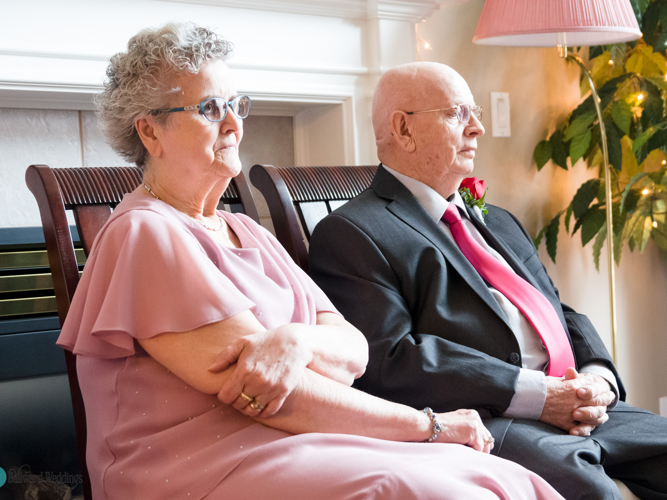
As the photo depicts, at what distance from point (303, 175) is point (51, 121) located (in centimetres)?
73

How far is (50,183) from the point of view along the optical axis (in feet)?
4.46

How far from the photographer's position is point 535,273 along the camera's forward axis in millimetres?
1701

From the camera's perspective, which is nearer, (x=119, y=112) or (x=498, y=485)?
(x=498, y=485)

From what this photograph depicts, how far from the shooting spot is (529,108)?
250cm

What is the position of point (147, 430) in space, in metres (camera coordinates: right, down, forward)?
(-0.29, 0.28, 1.04)

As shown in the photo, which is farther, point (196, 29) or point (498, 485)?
point (196, 29)

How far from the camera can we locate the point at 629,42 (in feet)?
7.66

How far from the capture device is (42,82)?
1653mm

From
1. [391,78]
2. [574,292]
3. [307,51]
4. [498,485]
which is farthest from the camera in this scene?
[574,292]

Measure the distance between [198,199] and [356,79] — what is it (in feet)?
3.44

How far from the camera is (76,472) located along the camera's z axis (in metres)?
1.82

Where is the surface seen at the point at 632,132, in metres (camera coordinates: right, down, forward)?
(1.08, -0.42, 2.40)

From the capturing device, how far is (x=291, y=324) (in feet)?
3.55

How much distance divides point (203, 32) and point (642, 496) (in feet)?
3.94

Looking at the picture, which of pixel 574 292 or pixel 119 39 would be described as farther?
pixel 574 292

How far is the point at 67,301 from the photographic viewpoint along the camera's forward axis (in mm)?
1291

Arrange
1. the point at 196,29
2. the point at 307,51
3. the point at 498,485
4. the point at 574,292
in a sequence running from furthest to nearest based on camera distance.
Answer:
the point at 574,292 > the point at 307,51 > the point at 196,29 > the point at 498,485

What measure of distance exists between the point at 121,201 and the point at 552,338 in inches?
37.8

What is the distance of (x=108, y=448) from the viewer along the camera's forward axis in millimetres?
1060

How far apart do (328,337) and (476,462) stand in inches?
12.6

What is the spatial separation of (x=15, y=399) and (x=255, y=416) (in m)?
0.98

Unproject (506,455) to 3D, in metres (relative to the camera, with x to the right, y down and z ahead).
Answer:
(0.33, 0.39, 1.26)
